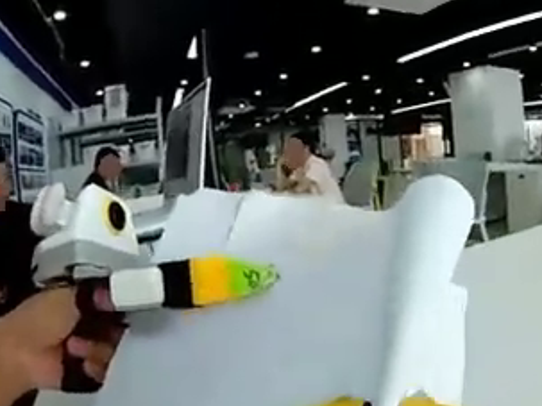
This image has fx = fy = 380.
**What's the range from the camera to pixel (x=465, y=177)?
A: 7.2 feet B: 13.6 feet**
A

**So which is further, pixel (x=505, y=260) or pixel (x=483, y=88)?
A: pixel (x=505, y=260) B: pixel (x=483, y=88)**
B

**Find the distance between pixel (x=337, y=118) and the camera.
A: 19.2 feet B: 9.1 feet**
A

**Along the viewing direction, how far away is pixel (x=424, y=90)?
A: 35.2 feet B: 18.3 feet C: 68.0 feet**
B

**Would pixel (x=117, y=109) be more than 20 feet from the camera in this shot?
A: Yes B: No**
B

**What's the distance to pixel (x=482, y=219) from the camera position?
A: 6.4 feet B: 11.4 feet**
A

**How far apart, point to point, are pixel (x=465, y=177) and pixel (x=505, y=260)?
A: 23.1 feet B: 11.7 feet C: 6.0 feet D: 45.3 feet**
C

